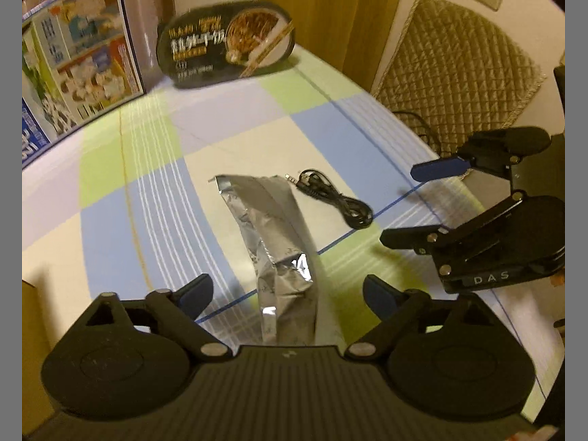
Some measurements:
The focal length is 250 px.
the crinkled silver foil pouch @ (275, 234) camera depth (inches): 6.5
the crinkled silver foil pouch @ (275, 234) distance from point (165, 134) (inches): 8.8
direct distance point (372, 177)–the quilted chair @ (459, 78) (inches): 21.3
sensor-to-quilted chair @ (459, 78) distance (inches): 19.5
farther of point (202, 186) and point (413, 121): point (413, 121)
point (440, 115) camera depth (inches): 24.0
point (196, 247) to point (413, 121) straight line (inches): 29.6
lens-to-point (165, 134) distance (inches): 11.3
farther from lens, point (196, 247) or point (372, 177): point (372, 177)
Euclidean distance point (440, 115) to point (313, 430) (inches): 31.3
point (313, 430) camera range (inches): 1.4
